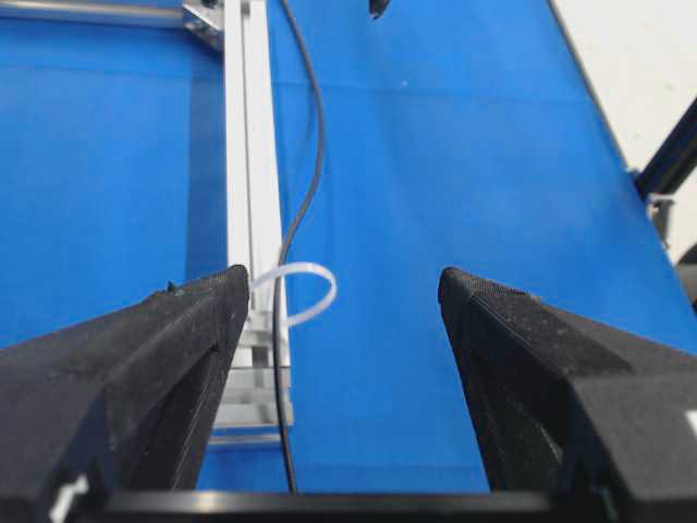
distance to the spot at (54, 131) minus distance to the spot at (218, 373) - 11.5 in.
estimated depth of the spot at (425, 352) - 15.1 in.
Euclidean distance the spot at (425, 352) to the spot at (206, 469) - 5.3 in.
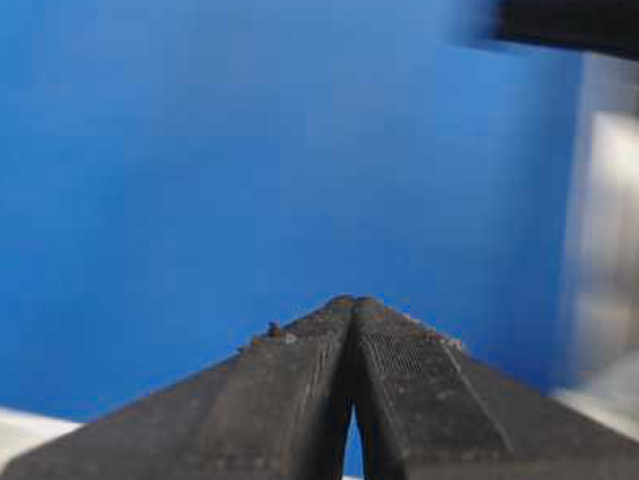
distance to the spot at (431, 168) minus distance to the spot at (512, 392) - 8.6 in.
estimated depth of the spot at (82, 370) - 10.5 in.
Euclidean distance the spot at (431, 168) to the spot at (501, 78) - 1.9 in.
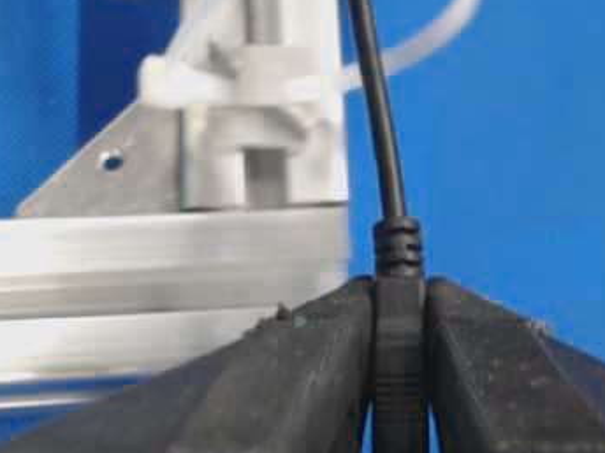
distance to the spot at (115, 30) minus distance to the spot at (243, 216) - 1.6 in.
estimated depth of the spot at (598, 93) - 9.5 in.
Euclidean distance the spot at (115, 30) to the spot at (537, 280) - 4.0 in.
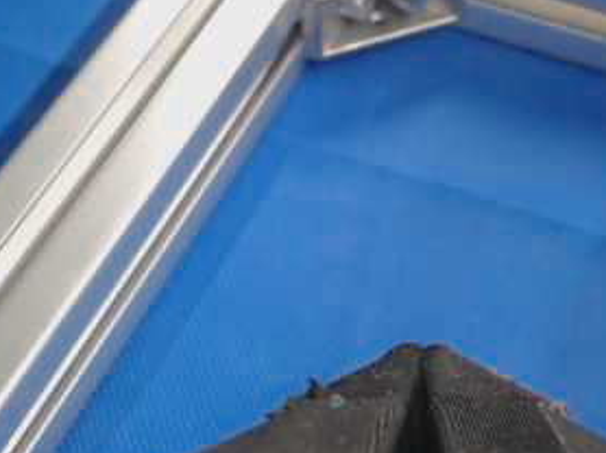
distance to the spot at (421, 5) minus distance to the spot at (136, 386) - 2.2 in.
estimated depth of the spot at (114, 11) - 13.3 in.
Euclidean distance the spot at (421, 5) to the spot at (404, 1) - 0.2 in.
